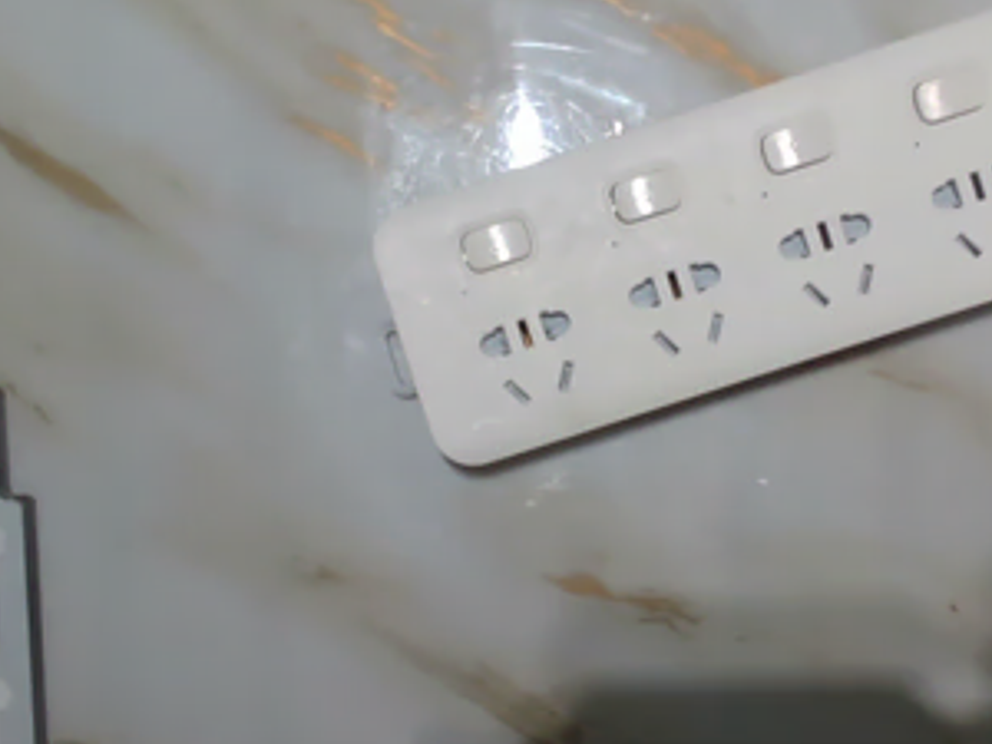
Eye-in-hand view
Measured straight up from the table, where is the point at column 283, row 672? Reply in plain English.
Its height is 0.0 centimetres.
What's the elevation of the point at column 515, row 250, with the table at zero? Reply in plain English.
Its height is 2.8 centimetres.
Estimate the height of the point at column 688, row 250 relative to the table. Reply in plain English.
It's 2.8 centimetres up.
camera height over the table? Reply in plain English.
The camera is at 42.6 centimetres.
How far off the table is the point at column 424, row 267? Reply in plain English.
Its height is 2.7 centimetres.
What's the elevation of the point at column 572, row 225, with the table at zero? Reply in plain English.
Its height is 2.7 centimetres.
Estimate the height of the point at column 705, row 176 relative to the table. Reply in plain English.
It's 2.8 centimetres up.
